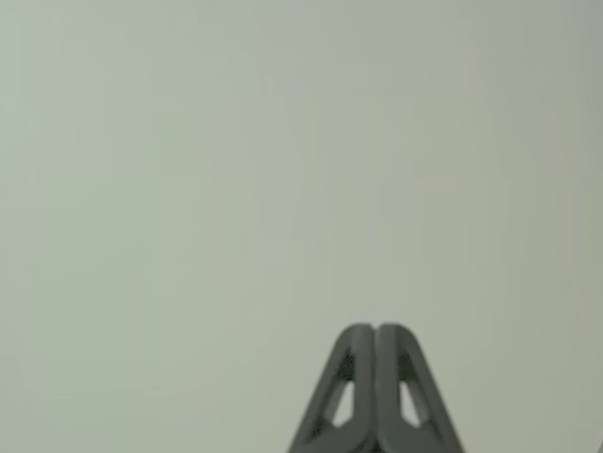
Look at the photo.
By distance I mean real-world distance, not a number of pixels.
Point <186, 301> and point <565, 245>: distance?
approximately 0.459 m
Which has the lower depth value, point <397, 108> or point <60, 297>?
point <397, 108>
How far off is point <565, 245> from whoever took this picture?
approximately 0.720 m
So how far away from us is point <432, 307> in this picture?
approximately 0.765 m
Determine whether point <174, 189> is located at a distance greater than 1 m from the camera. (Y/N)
N
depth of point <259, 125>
approximately 0.703 m
